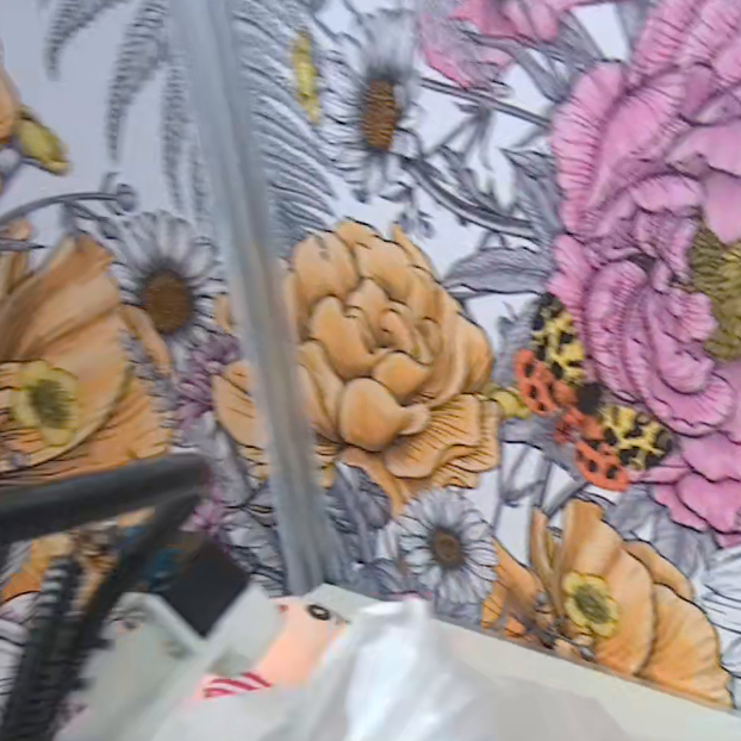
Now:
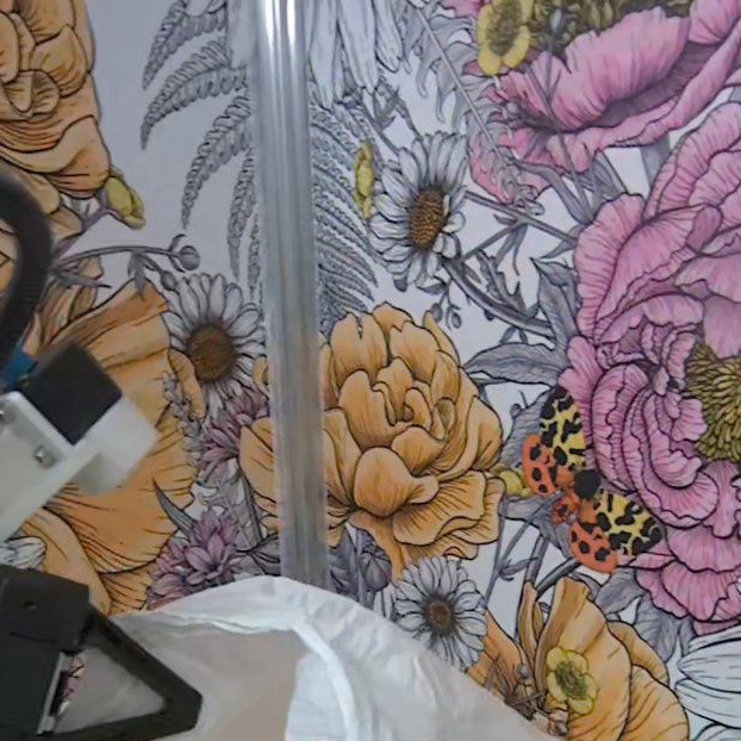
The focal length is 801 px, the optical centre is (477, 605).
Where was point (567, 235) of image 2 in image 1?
[540, 117]
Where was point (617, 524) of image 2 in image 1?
[625, 438]
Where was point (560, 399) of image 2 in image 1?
[550, 307]
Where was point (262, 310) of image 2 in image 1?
[215, 242]
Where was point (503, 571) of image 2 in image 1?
[508, 497]
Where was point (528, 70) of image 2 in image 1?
out of view
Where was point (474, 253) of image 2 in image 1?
[438, 149]
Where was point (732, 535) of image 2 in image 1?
out of view
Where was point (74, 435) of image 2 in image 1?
moved
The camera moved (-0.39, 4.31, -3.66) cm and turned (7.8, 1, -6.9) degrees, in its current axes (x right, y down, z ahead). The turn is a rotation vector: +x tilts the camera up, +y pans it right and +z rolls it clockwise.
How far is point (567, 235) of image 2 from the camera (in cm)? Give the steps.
Same point in image 1: (540, 117)
Lens distortion: small, but non-square pixels can throw off triangulation
Depth by eye ≈ 65.1 cm
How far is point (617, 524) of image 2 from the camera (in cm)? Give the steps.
Same point in image 1: (625, 438)
Lens distortion: small, but non-square pixels can throw off triangulation
Depth by eye ≈ 68.6 cm
